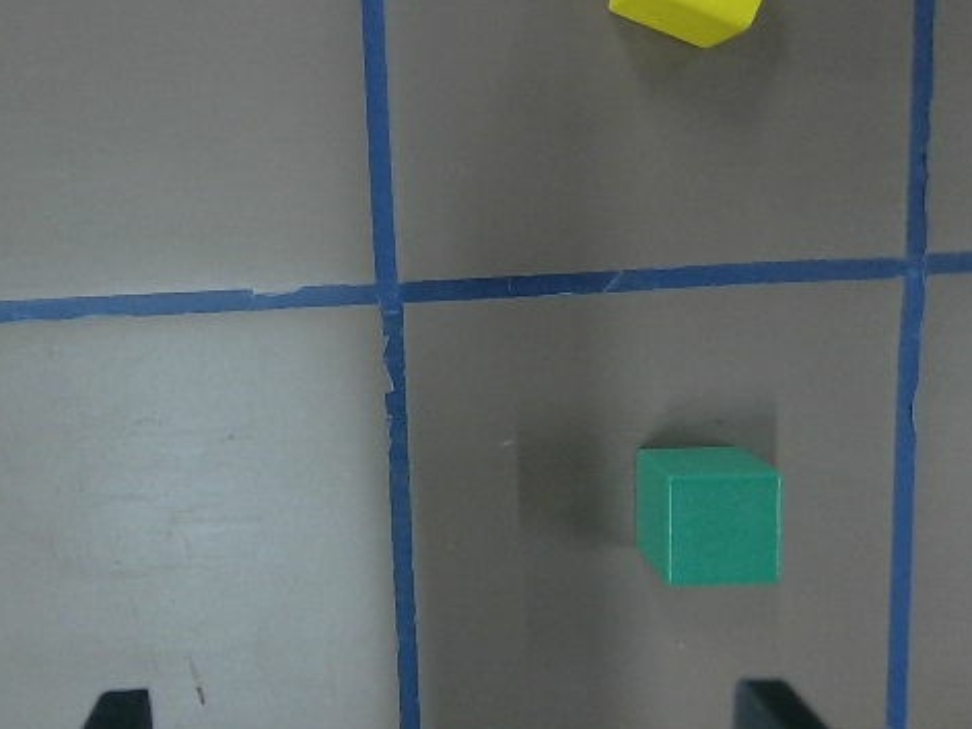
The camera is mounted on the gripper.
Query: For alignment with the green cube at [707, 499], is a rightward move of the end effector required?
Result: yes
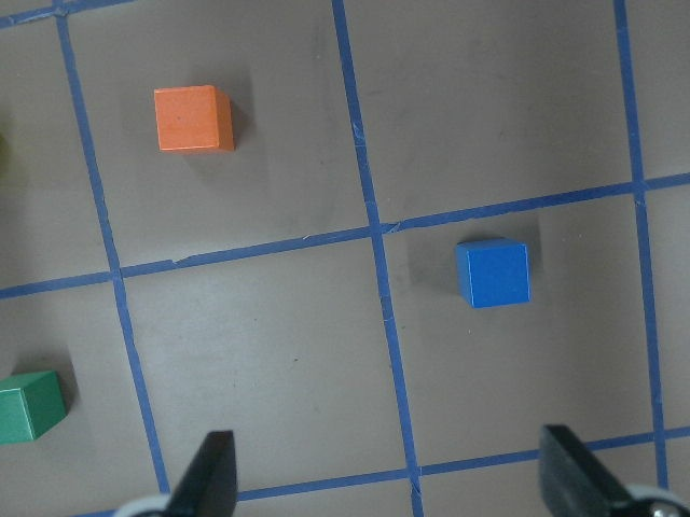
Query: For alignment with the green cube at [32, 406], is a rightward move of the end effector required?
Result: no
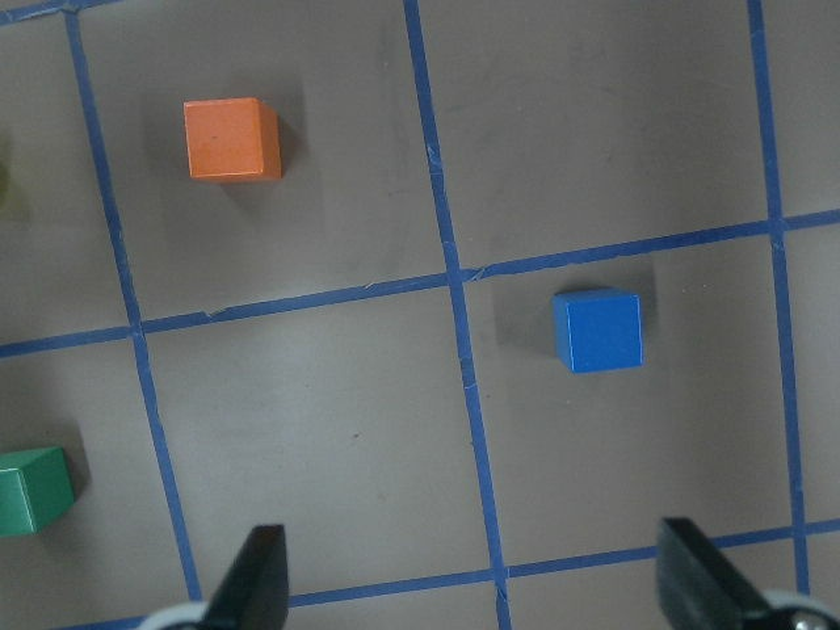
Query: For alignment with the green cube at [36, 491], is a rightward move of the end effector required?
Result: no
